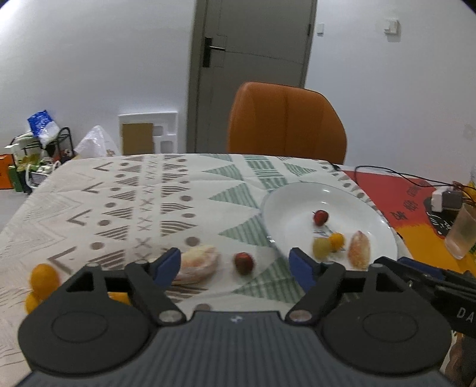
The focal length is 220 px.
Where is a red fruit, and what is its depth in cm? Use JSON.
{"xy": [244, 263], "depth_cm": 23.8}
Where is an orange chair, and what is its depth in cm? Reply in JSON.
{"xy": [286, 122], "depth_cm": 76.0}
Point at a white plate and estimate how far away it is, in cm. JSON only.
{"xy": [286, 208], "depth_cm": 32.4}
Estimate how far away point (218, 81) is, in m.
1.45
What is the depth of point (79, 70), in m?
1.15
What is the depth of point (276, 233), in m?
0.27
